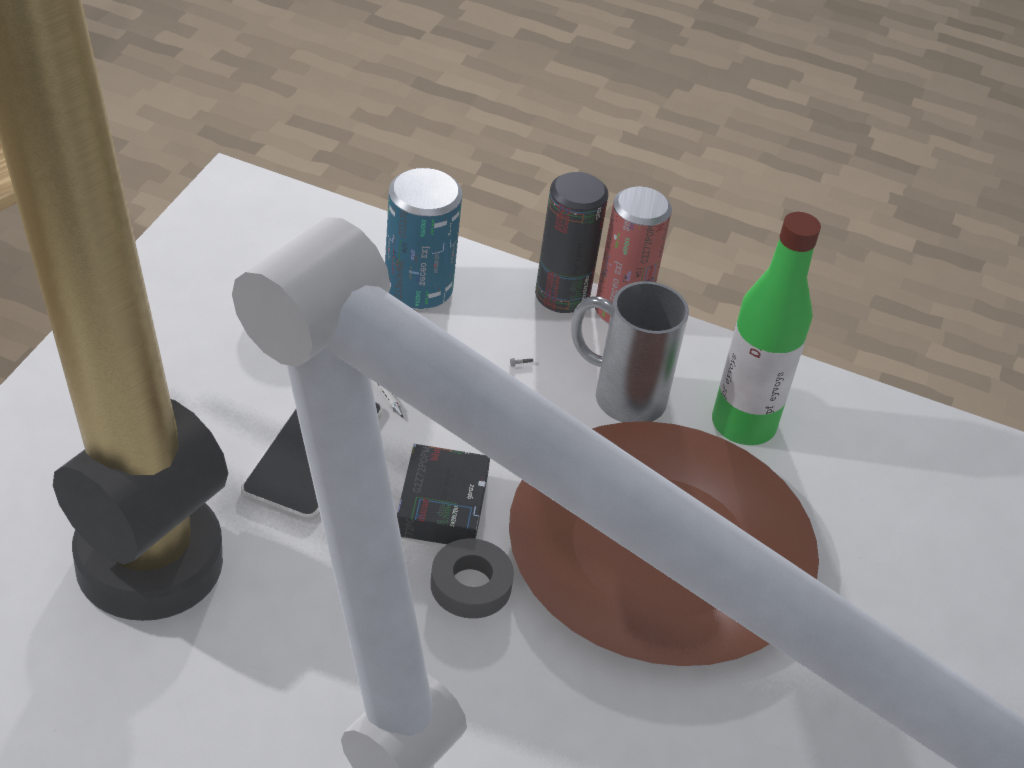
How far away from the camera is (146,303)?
110.1 cm

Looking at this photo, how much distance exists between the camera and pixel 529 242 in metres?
2.99

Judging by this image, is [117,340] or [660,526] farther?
[117,340]

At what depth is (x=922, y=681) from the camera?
80.7cm

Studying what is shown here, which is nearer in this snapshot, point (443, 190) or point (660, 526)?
point (660, 526)

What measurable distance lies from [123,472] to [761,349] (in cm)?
53.4

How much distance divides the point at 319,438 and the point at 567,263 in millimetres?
688

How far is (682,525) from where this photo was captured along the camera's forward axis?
793 mm

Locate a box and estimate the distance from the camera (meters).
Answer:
(442, 494), 1.325 meters

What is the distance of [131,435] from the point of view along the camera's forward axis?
3.727 feet

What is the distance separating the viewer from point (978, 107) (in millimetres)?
3448

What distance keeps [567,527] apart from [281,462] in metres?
0.25

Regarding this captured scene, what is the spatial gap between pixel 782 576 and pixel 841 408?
2.302ft

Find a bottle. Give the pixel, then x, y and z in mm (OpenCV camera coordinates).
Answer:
(768, 339), at (213, -37, 1343)

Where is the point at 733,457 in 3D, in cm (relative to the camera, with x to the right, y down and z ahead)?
(19.2, 6.4, 140.2)

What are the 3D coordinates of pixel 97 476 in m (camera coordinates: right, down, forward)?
(-0.295, 0.066, 1.148)

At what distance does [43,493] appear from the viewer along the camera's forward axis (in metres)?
1.32

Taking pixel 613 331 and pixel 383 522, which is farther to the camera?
pixel 613 331

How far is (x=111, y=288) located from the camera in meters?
1.06
